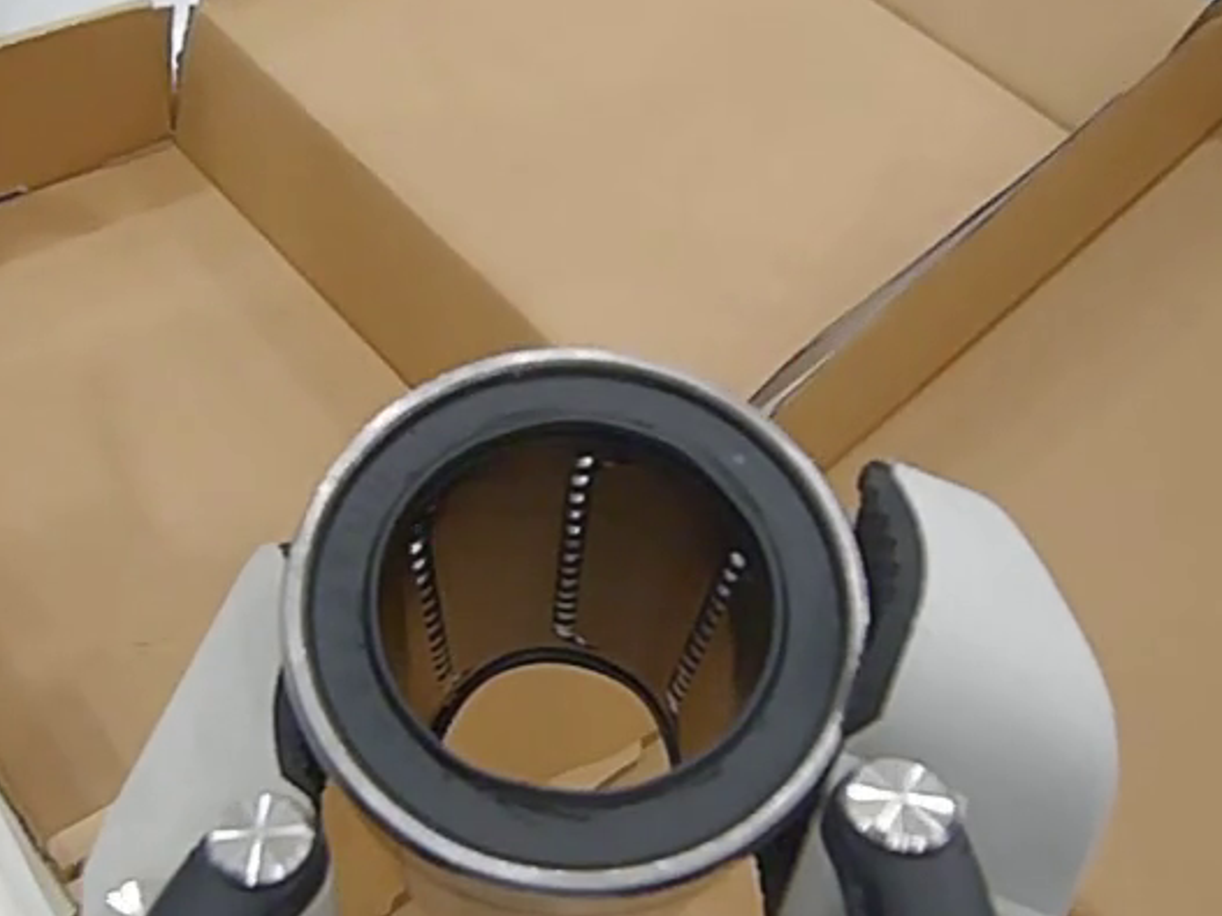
[INFO] gripper opening for the large black-ringed bearing located at x=559, y=842: 51 mm
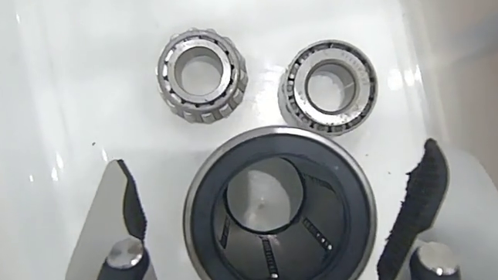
[INFO] gripper opening for the steel bushing located at x=197, y=104: 36 mm
